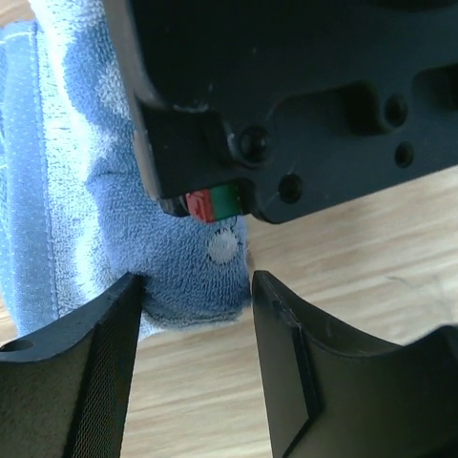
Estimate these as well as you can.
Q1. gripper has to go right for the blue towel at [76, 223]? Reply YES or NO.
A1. NO

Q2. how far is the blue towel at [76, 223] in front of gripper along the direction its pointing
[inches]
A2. Roughly 0.6 inches ahead of the tips.

